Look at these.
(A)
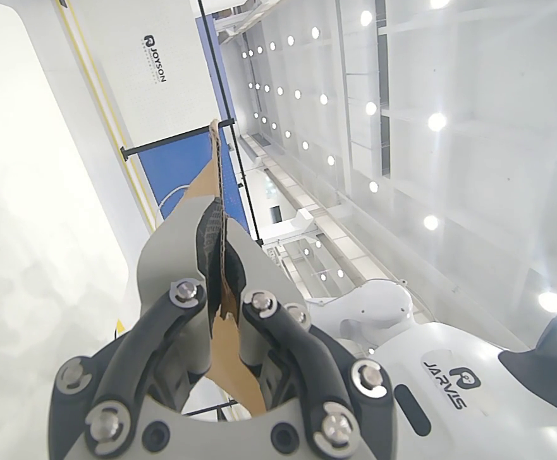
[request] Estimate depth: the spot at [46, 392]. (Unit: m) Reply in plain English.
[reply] Depth: 0.32 m.
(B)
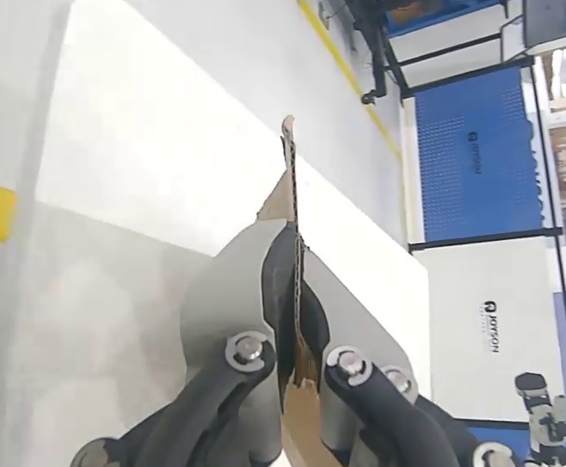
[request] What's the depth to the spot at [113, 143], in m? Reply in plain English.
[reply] 0.23 m from the camera.
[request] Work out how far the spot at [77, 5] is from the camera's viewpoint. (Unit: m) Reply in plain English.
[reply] Somewhere near 0.22 m.
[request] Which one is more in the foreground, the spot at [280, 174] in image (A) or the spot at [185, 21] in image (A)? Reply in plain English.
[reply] The nearer one is the spot at [185, 21] in image (A).
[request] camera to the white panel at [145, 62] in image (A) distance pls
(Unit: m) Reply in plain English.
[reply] I'd estimate 2.54 m.
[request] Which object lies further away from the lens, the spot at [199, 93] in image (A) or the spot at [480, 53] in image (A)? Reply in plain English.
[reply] It's the spot at [480, 53] in image (A).
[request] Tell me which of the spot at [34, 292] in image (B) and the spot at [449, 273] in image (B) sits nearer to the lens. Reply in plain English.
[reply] Pretty sure it's the spot at [34, 292] in image (B).
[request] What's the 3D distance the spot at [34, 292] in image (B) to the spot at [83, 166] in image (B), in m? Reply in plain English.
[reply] Roughly 0.07 m.
